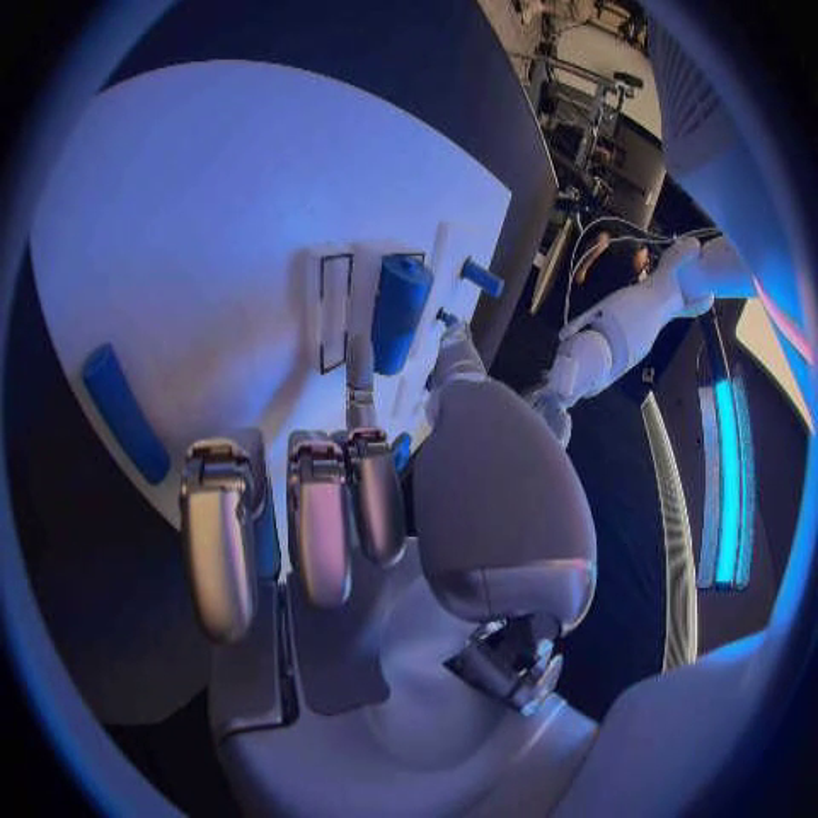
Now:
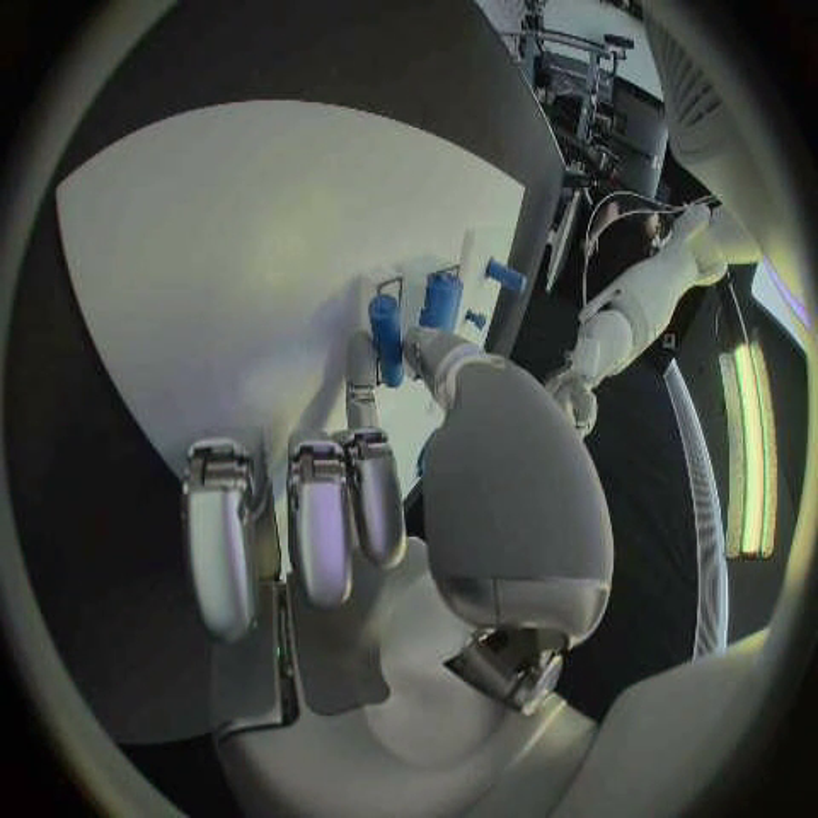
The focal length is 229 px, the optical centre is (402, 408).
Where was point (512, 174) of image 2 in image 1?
[499, 177]
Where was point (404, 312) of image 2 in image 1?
[355, 293]
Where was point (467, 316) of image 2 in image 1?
[439, 315]
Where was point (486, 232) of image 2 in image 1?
[465, 229]
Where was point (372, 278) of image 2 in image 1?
[316, 252]
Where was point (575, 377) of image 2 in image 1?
[550, 395]
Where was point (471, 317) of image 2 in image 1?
[442, 317]
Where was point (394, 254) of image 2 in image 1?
[350, 230]
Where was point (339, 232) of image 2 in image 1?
[283, 195]
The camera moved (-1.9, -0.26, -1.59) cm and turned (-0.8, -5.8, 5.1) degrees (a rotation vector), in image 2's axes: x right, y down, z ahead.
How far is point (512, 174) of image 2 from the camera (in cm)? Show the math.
In image 1: (499, 177)
Lens distortion: too large to triangulate
Estimated depth ≈ 19.0 cm
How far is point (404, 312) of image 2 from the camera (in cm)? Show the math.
In image 1: (355, 293)
Lens distortion: too large to triangulate
Estimated depth ≈ 13.7 cm
